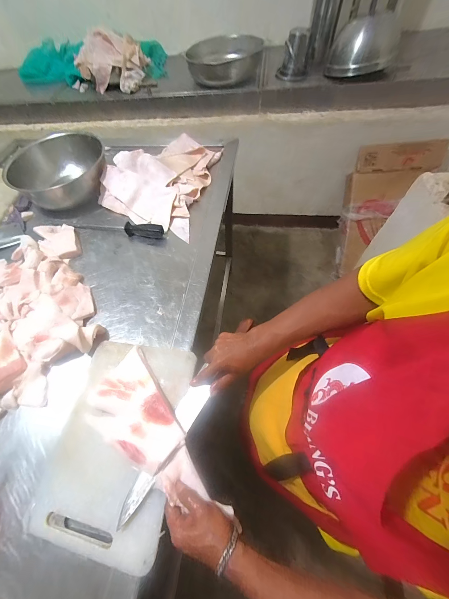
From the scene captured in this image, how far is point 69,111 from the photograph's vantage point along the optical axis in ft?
4.462

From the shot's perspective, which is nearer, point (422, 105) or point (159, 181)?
point (159, 181)

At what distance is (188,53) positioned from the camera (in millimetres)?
1407

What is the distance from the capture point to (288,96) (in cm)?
127.7

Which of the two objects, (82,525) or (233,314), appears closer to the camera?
(82,525)

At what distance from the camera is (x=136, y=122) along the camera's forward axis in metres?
1.364

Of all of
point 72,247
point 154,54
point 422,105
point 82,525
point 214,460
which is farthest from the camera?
point 154,54

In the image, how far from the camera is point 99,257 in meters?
0.692

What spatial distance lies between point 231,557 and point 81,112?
194.0 centimetres

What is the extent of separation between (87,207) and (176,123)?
2.918ft

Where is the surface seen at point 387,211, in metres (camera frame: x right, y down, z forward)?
(0.877, -0.471, 1.446)

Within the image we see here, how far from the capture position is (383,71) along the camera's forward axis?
1.200m

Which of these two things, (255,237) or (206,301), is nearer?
(206,301)

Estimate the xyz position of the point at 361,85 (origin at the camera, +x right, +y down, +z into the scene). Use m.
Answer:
(0.609, -0.968, 1.217)

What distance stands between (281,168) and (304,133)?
7.73 inches

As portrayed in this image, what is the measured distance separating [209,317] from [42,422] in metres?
1.086

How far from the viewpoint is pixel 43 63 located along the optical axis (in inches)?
54.14

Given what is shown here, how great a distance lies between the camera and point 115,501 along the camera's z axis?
369 mm

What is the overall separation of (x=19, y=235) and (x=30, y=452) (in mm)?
657

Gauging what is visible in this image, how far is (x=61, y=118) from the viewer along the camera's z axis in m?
1.382

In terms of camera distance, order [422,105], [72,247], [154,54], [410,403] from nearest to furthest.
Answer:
[410,403]
[72,247]
[422,105]
[154,54]

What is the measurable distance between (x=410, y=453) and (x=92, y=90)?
75.88 inches

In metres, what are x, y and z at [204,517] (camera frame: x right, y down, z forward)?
(-0.032, 0.316, 0.336)
